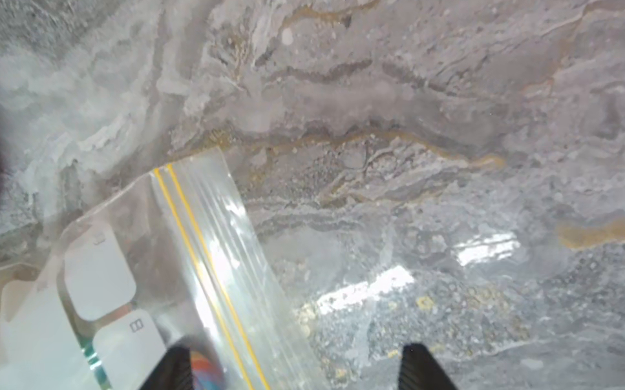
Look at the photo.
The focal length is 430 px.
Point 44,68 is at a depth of 15.7 centimetres.
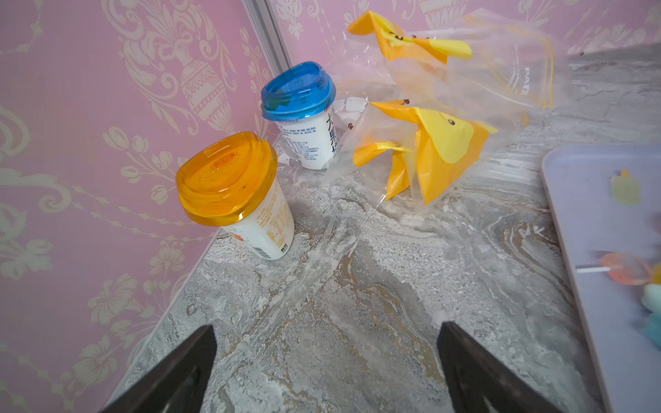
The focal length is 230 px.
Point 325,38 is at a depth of 46.5 centimetres.
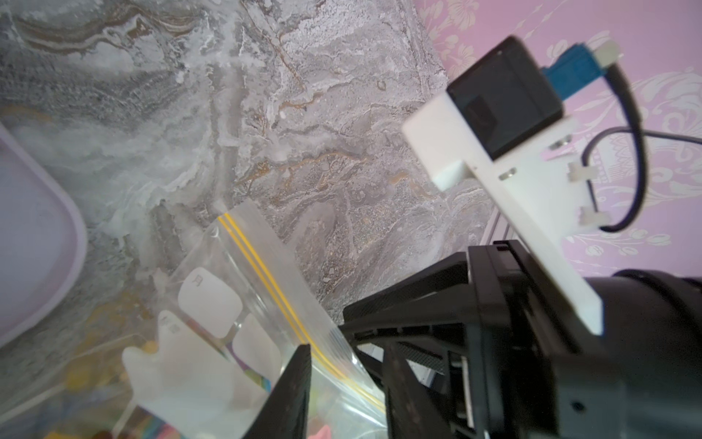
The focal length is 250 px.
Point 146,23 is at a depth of 13.9 centimetres.
